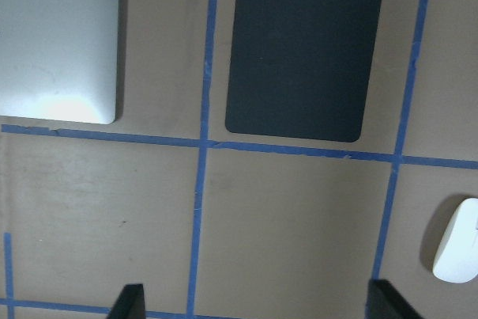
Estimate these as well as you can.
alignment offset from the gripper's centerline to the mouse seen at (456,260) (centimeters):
right by 27.3, down by 10.3
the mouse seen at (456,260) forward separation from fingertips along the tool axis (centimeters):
28.7
